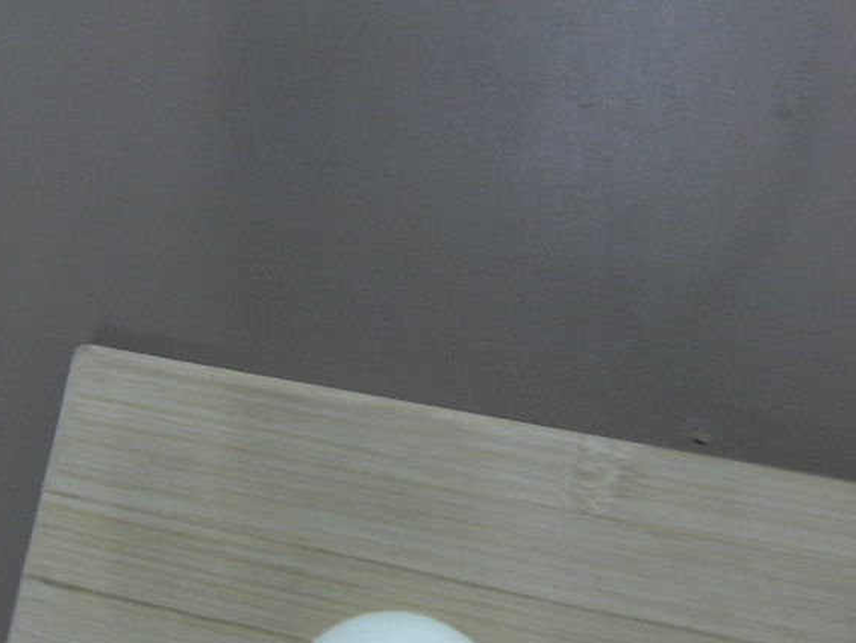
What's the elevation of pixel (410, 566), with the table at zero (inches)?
0.7
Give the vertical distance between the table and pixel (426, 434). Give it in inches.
0.6
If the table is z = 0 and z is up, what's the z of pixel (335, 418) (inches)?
0.6
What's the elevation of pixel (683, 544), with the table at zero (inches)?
0.7
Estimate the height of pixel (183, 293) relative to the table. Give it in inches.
0.0
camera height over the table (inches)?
7.9
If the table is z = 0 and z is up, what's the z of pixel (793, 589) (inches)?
0.7
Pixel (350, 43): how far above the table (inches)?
0.0
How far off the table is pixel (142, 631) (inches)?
0.7
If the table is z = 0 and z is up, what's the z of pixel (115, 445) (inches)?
0.6
